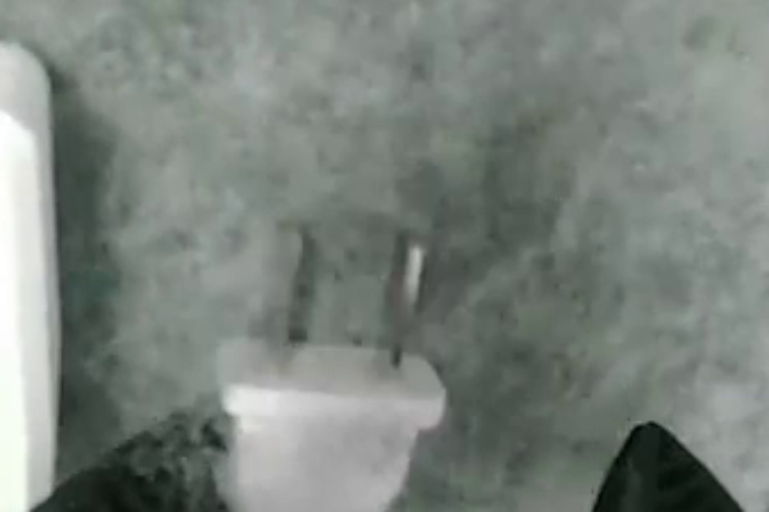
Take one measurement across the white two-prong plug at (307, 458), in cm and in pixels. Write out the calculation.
True size ≈ 2.0 cm
Endpoints: (227, 462), (411, 455)
Size in the image = √((411 - 227)² + (462 - 455)²) = 184 px
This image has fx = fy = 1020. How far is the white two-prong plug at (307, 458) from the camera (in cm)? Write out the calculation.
Distance = focal length · true size / size in the image = 1020 · 2.0 / 184 = 11.1 cm
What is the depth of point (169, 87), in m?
0.102
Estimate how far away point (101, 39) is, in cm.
9.9
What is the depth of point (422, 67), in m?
0.106
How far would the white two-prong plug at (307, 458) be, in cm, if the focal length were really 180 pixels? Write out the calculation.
Distance = focal length · true size / size in the image = 180 · 2.0 / 184 = 2.0 cm
